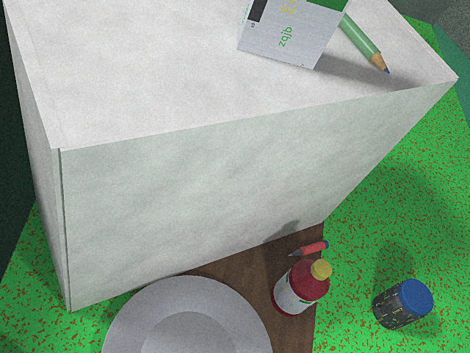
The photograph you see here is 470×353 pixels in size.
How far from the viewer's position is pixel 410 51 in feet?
1.827

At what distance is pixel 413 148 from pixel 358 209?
309 mm

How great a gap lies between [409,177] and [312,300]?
1.704ft

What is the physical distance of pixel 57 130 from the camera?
1.065ft

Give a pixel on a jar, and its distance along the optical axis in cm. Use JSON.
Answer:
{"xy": [402, 304], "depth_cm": 70.9}

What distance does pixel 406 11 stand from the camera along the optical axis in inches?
59.46

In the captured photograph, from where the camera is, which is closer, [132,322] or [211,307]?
[132,322]

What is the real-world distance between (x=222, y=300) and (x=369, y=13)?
1.633 ft

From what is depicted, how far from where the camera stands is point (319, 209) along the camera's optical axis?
2.536ft

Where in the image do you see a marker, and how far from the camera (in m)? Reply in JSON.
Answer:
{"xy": [311, 248], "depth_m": 0.800}

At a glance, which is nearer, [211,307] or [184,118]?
[184,118]

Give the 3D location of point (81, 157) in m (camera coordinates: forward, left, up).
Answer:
(0.332, 0.123, 0.016)

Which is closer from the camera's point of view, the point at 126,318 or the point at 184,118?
the point at 184,118

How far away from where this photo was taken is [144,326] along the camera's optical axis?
2.103 ft

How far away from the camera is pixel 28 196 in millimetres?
1478

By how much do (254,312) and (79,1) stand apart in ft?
1.721

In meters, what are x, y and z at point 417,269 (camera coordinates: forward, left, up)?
(0.872, -0.384, -0.196)

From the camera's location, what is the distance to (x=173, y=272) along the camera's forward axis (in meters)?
0.693

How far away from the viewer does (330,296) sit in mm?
775
